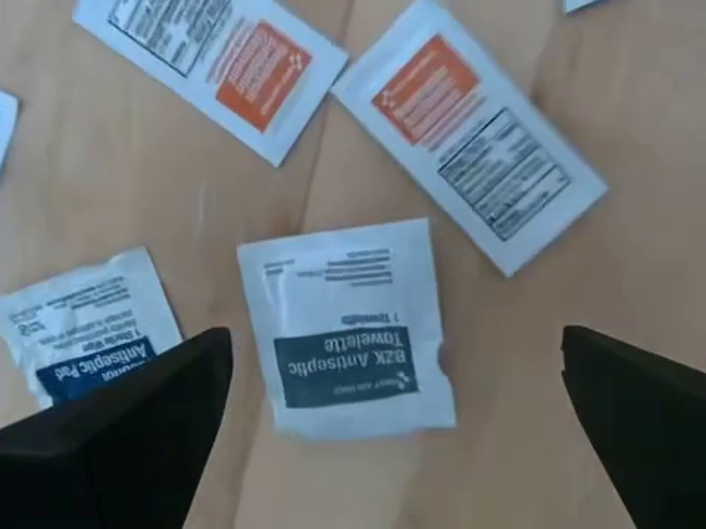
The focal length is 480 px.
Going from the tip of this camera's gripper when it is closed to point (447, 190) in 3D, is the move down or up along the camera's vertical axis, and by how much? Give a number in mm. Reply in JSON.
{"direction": "up", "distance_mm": 38}

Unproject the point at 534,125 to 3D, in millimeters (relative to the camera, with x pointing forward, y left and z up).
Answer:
(112, -43, 33)

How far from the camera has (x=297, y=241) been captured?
0.121 meters

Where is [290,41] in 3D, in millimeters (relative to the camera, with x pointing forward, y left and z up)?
(114, 15, 53)

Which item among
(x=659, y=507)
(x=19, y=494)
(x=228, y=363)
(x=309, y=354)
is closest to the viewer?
(x=19, y=494)

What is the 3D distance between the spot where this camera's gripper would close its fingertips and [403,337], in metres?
0.013

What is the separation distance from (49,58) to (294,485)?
0.430 ft

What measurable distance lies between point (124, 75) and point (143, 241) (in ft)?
0.137

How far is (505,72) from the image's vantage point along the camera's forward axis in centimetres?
11.1

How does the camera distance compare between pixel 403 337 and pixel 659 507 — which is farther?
pixel 403 337

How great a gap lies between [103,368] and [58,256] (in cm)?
3.3

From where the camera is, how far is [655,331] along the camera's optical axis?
0.389 feet

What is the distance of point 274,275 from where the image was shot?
0.124 meters

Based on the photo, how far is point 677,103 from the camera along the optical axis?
0.356 feet

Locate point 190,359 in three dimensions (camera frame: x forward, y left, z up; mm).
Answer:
(86, 29, -17)

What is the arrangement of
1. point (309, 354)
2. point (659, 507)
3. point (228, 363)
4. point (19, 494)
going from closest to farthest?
point (19, 494)
point (659, 507)
point (228, 363)
point (309, 354)

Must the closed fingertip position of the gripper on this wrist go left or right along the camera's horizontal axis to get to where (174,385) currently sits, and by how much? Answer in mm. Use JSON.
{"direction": "left", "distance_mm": 41}

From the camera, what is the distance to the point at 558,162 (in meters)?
0.113

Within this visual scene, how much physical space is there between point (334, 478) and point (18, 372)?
9.6 centimetres

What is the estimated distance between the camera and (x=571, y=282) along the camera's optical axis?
4.66 inches

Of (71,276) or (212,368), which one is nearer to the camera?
(212,368)

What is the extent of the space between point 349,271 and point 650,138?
0.078 meters

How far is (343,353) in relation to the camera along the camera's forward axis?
125mm

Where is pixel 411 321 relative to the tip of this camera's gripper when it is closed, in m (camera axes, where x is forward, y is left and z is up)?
(0.012, -0.003, 0.006)

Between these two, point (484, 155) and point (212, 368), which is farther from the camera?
point (484, 155)

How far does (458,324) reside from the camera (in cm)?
12.3

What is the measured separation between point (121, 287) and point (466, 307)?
0.093 meters
